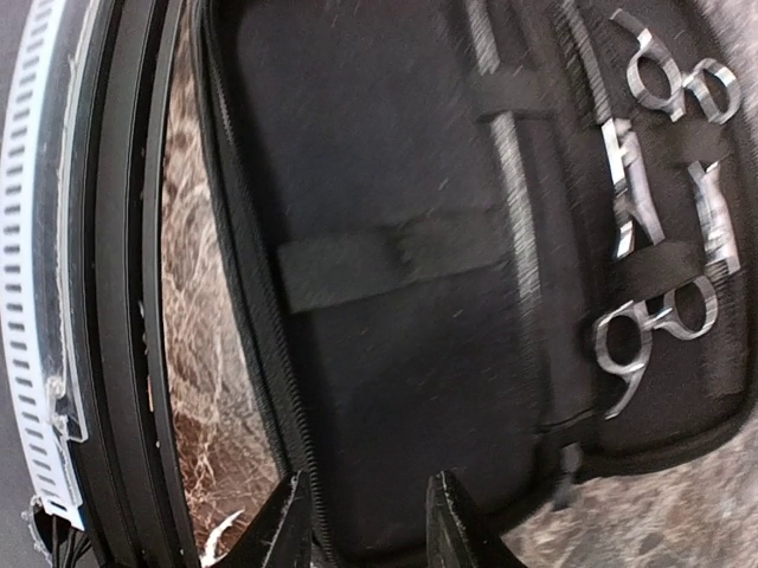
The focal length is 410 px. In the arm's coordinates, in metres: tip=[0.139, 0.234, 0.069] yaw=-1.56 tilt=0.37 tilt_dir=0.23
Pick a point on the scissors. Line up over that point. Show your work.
Scissors: at (654, 50)
Where the gripper would land: (382, 409)
Offset right in the image ≈ 0.114 m
Offset up in the image ≈ 0.144 m
Image right, in the arm's axes = (cos(yaw), sin(yaw)) = (cos(-1.56), sin(-1.56)) = (0.011, -1.000)
Image up, in the arm's axes = (-sin(yaw), cos(yaw)) = (1.000, 0.011)
Move = offset right × image right + offset up × image up = 0.114 × (0.011, -1.000) + 0.144 × (1.000, 0.011) = (0.145, -0.112) m
Target = tip + move = (0.139, 0.234) + (0.145, -0.112) = (0.284, 0.122) m
Distance to move = √(0.145² + (-0.112)²) = 0.183 m
Lined up already (within 0.02 m)? 0.183 ≥ 0.02, so no
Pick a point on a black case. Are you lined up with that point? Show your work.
Black case: at (406, 162)
Where the gripper would land: (382, 409)
Offset right in the image ≈ 0.009 m
Offset up in the image ≈ 0.091 m
Image right, in the arm's axes = (cos(yaw), sin(yaw)) = (cos(-1.56), sin(-1.56)) = (0.011, -1.000)
Image up, in the arm's axes = (-sin(yaw), cos(yaw)) = (1.000, 0.011)
Move = offset right × image right + offset up × image up = 0.009 × (0.011, -1.000) + 0.091 × (1.000, 0.011) = (0.091, -0.008) m
Target = tip + move = (0.139, 0.234) + (0.091, -0.008) = (0.230, 0.226) m
Distance to move = √(0.091² + (-0.008)²) = 0.091 m
Lined up (within 0.02 m)? 0.091 ≥ 0.02, so no
